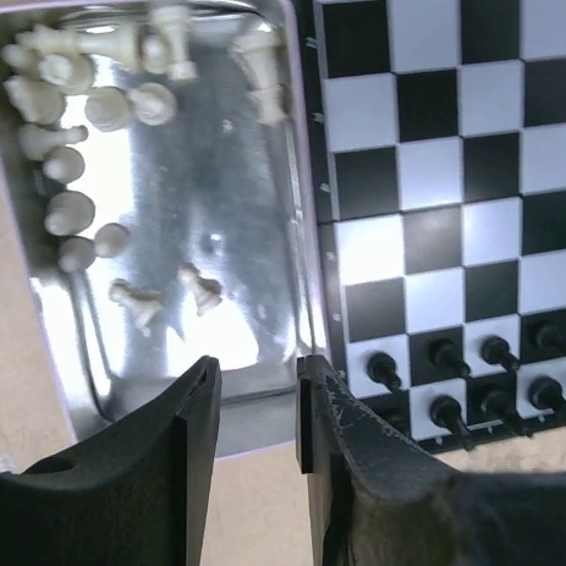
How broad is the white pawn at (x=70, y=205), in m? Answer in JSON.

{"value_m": 0.020}

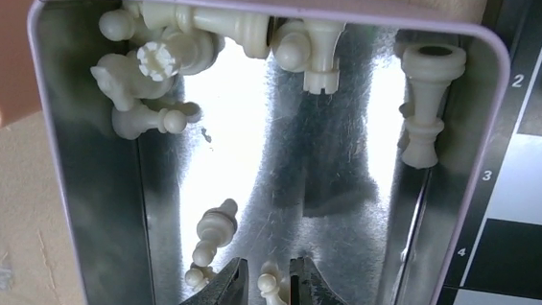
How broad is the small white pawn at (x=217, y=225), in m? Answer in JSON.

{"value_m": 0.016}

